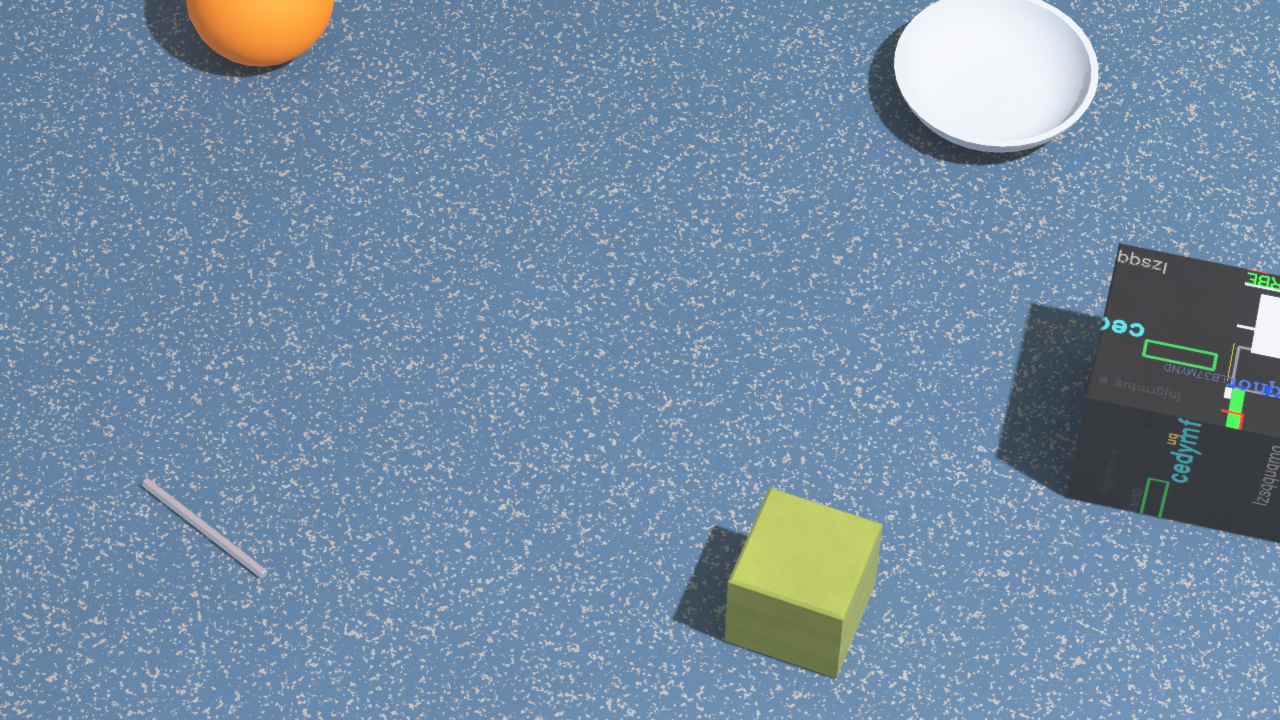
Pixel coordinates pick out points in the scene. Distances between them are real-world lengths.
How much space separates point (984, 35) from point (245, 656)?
43.7cm

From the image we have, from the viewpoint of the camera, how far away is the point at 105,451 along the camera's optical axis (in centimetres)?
137.4

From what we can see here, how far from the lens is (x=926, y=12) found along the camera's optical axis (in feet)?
4.86

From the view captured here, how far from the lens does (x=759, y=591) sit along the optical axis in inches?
50.59

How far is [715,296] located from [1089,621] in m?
0.21

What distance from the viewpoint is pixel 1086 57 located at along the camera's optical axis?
1470mm

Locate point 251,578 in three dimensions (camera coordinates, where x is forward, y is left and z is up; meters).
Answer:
(1.340, 0.154, -0.086)

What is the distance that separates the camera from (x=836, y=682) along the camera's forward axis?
4.313 feet

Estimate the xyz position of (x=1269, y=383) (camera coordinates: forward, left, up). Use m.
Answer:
(1.309, -0.243, -0.009)

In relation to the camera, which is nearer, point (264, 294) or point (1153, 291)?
point (1153, 291)

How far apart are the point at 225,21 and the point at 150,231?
0.316 ft

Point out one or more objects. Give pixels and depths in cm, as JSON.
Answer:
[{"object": "bowl", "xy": [996, 72], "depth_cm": 148.8}]

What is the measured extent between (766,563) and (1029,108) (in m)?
0.29

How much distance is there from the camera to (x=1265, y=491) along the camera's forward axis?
1.33 m

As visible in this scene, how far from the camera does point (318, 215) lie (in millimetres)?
1445

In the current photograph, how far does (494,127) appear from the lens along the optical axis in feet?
4.83

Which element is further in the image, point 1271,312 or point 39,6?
point 39,6

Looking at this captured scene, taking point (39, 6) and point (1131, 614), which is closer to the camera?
point (1131, 614)
